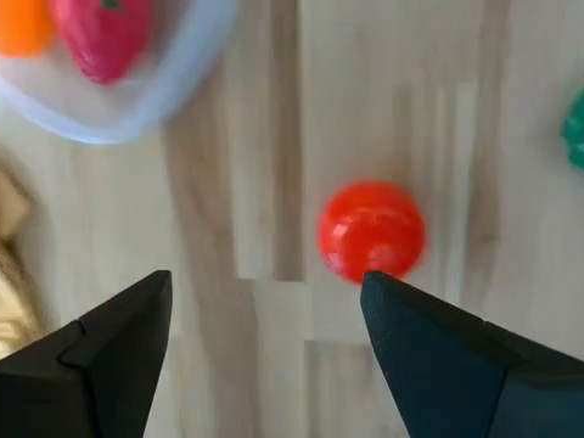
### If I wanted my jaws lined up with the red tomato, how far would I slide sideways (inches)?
2.1 to the right

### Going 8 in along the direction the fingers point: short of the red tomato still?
no

